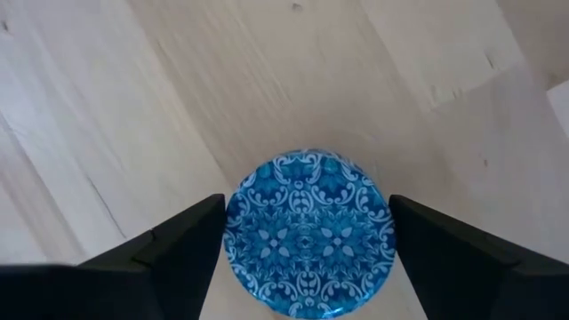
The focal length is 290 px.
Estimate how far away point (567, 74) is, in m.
0.113
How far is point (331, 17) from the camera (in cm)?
12.3
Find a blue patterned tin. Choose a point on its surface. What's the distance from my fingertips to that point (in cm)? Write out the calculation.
Where the fingertips would meet: at (311, 207), depth ~ 10.9 cm
Blue patterned tin: at (306, 233), depth ~ 10.0 cm
Forward = object depth - fingertip depth = 10.0 - 10.9 = -0.9 cm
Right of the fingertips ~ -0.3 cm
Down from the fingertips ~ 0.8 cm
Straight-line distance = sqrt(forward**2 + right**2 + down**2) = sqrt((-0.9)**2 + (-0.3)**2 + 0.8**2) = 1.2 cm
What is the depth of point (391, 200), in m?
0.105
